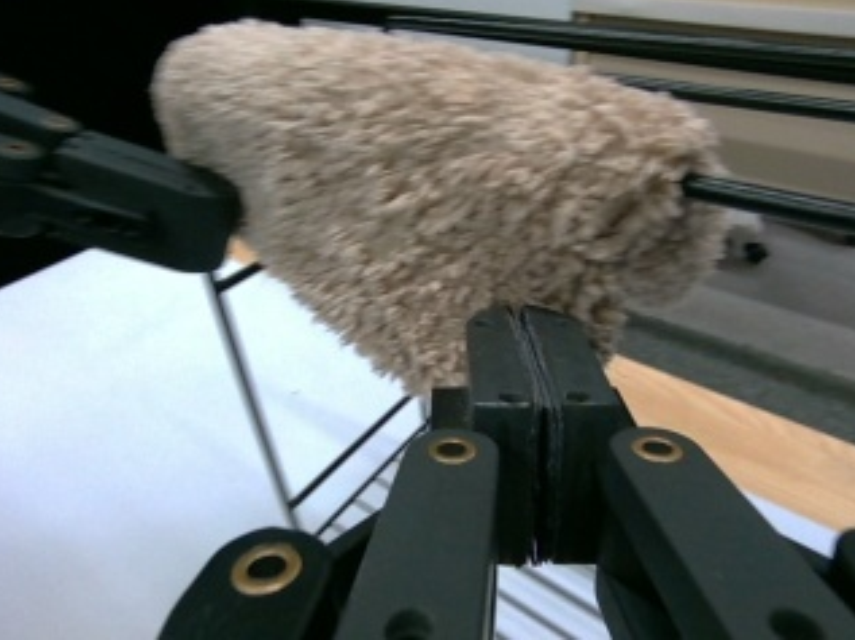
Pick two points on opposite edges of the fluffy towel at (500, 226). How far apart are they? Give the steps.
Actual span ≈ 11.6 cm
Endpoints: (241, 193), (718, 255)
Apparent span = √((718 - 241)² + (255 - 193)²) = 481 px
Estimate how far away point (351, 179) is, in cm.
13.5
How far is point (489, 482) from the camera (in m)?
0.06
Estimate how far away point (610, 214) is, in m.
0.10
